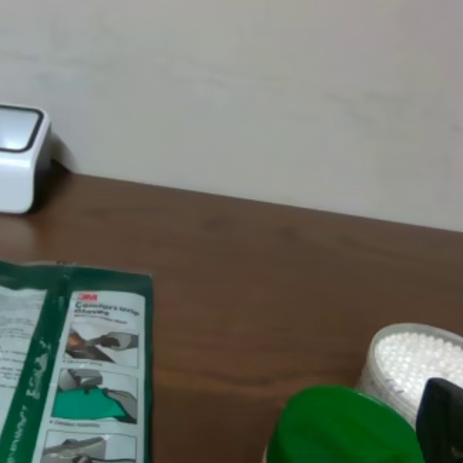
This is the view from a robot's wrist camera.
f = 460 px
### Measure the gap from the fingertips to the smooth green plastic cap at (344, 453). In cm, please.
13.0 centimeters

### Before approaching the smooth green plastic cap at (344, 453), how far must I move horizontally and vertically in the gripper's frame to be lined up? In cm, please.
right by 7.0 centimeters, down by 8.5 centimeters

